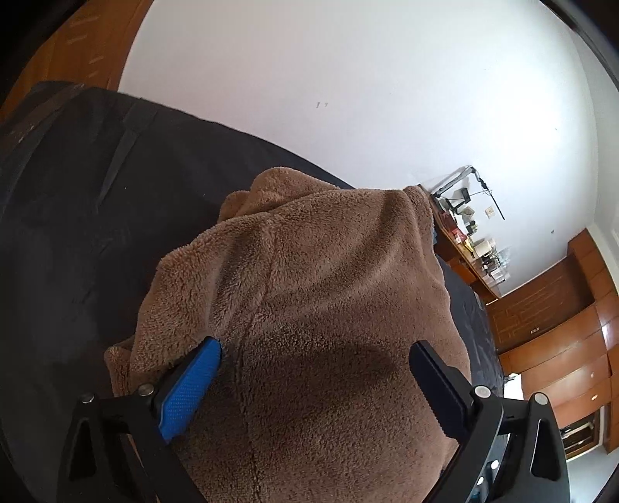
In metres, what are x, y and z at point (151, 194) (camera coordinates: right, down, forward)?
(-0.106, -0.048, 0.122)

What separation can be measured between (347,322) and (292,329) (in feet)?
0.098

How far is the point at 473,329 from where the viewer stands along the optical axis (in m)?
0.396

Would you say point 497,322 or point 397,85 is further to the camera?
point 497,322

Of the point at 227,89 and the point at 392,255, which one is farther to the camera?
the point at 227,89

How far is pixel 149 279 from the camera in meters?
0.103

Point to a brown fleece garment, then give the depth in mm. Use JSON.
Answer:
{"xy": [329, 290], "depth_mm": 129}

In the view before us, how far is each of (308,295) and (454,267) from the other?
174.2cm

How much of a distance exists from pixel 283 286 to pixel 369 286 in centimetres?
4.9

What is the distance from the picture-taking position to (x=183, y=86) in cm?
85.5

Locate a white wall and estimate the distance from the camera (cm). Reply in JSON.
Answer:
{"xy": [348, 96], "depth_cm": 105.3}

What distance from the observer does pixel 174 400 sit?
0.069 metres

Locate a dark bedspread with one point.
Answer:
(77, 231)

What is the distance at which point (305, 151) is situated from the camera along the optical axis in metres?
1.332

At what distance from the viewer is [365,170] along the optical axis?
1.468m

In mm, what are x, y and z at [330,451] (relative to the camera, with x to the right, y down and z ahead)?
(8, 88, 88)

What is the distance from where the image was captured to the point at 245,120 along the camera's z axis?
3.666ft

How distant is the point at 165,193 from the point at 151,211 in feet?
0.062

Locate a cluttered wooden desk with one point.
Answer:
[468,240]

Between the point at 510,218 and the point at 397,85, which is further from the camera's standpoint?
the point at 510,218

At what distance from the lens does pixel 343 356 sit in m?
0.116
